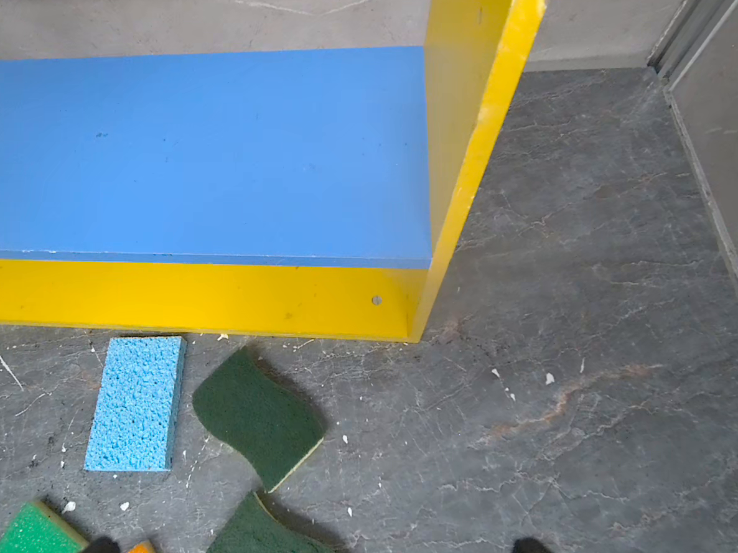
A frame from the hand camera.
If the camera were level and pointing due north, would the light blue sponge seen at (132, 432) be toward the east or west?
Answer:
west
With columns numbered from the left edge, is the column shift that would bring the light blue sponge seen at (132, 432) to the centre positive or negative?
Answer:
positive
